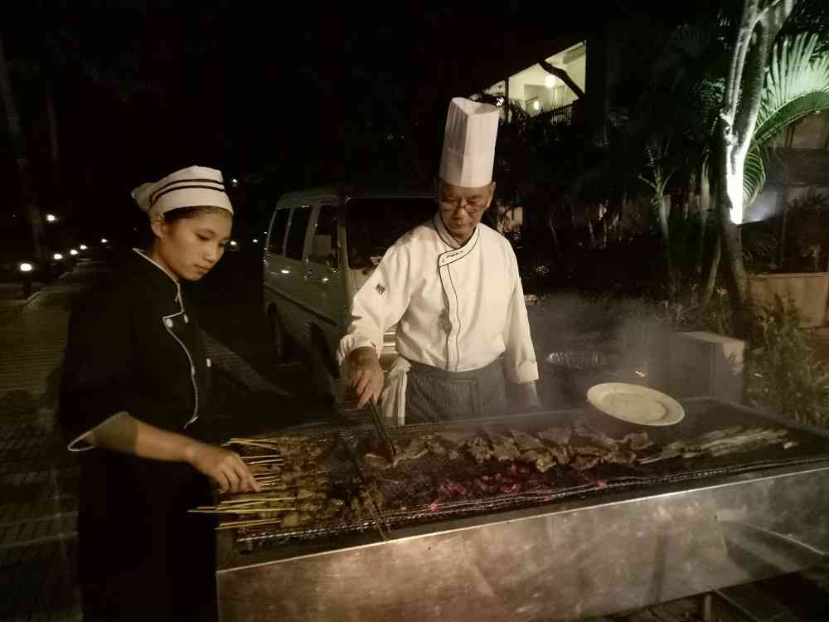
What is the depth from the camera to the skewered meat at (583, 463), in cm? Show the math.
Edge pixels: (570, 463), (599, 463)
Physical size across the line of sight ≈ 13.9 cm
Apparent size = 599 - 570 = 29 px
Focal length ≈ 540 px
Depth = focal length × physical size / apparent size = 540 × 13.9 / 29 = 258.8 cm
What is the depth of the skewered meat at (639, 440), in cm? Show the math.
Edge pixels: (622, 442), (652, 439)
Physical size across the line of sight ≈ 15.3 cm
Apparent size = √((652 - 622)² + (442 - 439)²) = 30 px
Depth = focal length × physical size / apparent size = 540 × 15.3 / 30 = 275.4 cm
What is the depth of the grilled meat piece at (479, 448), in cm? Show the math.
Edge pixels: (480, 436), (480, 463)
Physical size across the line of sight ≈ 13.7 cm
Apparent size = 463 - 436 = 27 px
Depth = focal length × physical size / apparent size = 540 × 13.7 / 27 = 274.0 cm
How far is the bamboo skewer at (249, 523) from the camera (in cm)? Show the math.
Edge pixels: (218, 526), (280, 521)
Physical size across the line of sight ≈ 23.8 cm
Apparent size = √((280 - 218)² + (526 - 521)²) = 62 px
Depth = focal length × physical size / apparent size = 540 × 23.8 / 62 = 207.3 cm
